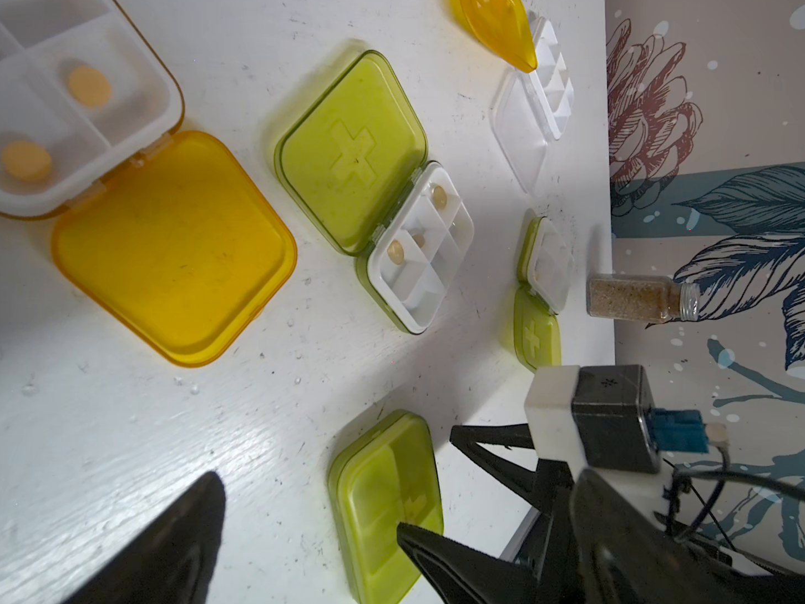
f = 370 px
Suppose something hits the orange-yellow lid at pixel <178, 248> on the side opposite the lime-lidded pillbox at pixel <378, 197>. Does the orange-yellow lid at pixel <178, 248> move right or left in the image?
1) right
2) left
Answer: 1
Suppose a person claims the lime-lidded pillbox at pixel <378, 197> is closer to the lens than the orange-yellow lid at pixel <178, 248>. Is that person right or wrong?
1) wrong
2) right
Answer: 1
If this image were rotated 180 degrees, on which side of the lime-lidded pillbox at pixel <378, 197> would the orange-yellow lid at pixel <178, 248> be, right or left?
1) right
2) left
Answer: 1
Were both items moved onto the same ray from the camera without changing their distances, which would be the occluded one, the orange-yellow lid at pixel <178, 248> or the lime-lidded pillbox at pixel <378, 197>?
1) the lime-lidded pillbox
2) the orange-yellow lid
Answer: 1
